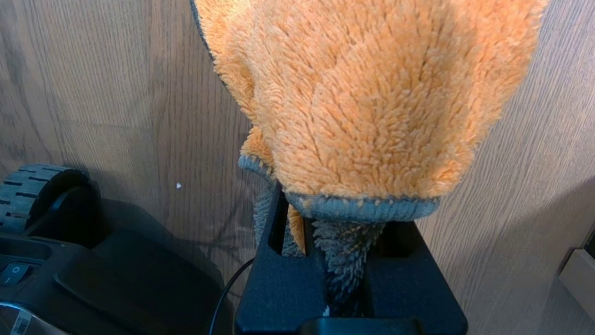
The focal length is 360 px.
Q: Is pixel x=559, y=284 farther from the camera than pixel x=43, y=284, or is it the other way around?
A: pixel x=559, y=284
Q: I need the actual distance from pixel x=31, y=179 to pixel x=115, y=54, not the on-screen one. I need it in cm.
A: 17.9 cm
Q: How far does pixel x=78, y=61 lie from the point of view of this shot? I need it in cm.
A: 43.6 cm
Q: Checking: how far is pixel x=31, y=179 from my camera right now? I need it in cm.
A: 41.8 cm
Q: camera to pixel x=87, y=118 distance pls
I need it in cm.
A: 46.9 cm
Q: What distance is pixel x=115, y=54 from the camera at? I need it in cm.
A: 43.0 cm
Q: Please verify whether the lens is less than 21 cm from pixel x=559, y=169. (Y/N)
A: N
Q: Please estimate how far pixel x=78, y=61 lies from pixel x=559, y=169. I need it in cm.
A: 63.5 cm
